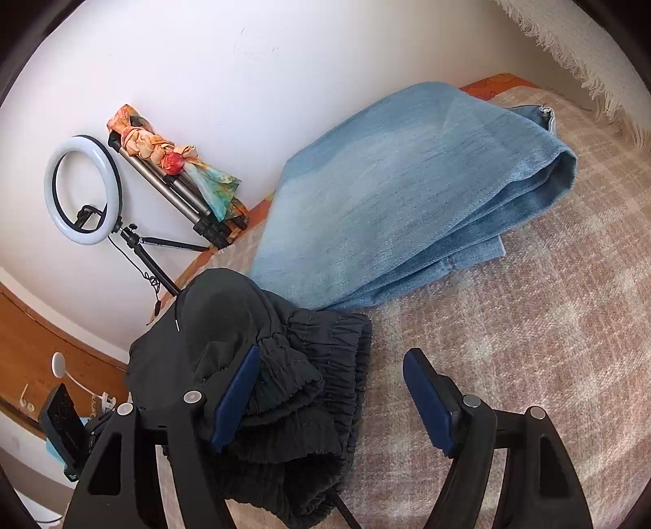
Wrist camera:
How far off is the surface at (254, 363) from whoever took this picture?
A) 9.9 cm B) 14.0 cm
A)
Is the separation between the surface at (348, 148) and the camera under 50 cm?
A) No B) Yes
B)
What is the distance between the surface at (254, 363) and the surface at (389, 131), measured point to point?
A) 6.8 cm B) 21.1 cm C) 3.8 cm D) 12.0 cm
B)
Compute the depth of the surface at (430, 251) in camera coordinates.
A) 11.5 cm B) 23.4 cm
A)
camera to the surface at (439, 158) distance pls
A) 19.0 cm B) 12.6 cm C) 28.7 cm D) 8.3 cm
B)
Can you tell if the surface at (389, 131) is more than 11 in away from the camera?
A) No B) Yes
A)
